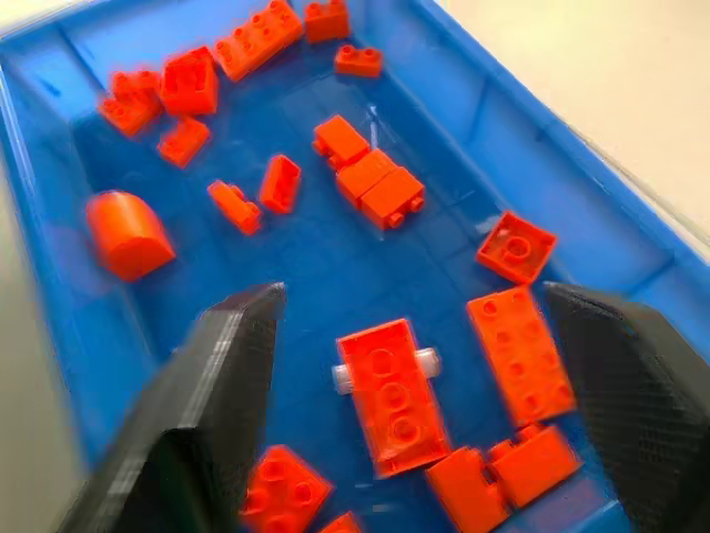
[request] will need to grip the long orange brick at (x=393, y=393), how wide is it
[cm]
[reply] 3.0 centimeters.
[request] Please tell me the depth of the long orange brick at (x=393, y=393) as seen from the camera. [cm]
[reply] 17.1 centimeters.
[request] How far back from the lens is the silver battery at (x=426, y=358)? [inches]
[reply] 7.1 inches.
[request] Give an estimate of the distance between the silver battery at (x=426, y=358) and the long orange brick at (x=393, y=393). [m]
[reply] 0.021 meters.
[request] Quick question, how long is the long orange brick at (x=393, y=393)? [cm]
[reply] 5.5 centimeters.
